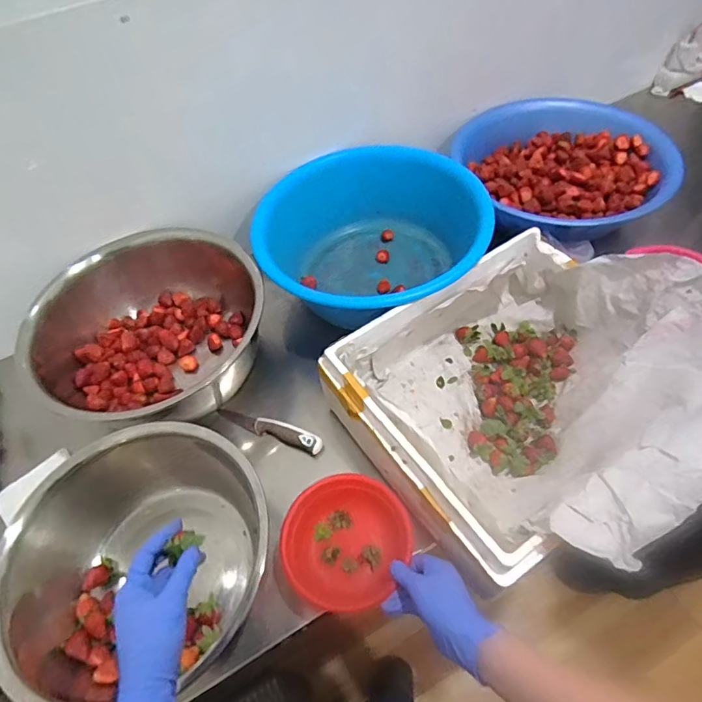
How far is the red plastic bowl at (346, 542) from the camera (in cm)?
58.7
